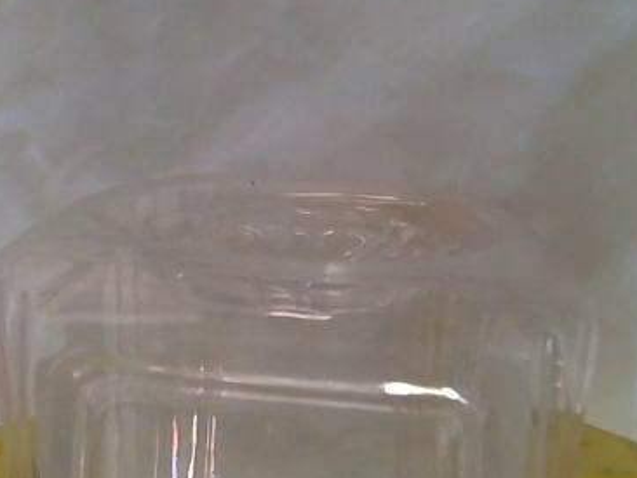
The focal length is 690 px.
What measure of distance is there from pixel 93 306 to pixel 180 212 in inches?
0.98

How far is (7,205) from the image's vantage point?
13.1 cm

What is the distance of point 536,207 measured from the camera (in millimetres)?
109

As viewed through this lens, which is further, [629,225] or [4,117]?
[4,117]

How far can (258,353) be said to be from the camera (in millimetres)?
119

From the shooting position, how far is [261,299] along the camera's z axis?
0.388ft

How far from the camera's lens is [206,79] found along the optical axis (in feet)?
0.386

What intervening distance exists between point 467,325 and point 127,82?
0.072 m

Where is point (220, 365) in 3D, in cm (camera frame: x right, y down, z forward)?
(-1.7, 2.2, 12.0)

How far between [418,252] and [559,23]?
1.63 inches

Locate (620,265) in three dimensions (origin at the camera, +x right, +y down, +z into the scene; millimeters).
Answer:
(46, 4, 108)

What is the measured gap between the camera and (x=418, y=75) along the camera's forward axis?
11.0cm

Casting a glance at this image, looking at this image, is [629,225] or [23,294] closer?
[629,225]

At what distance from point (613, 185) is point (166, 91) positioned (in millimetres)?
75

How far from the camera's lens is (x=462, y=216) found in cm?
11.2

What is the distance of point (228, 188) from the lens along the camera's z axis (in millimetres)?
120

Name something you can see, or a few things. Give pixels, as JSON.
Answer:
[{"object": "clear ribbed bottle", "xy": [286, 353]}]
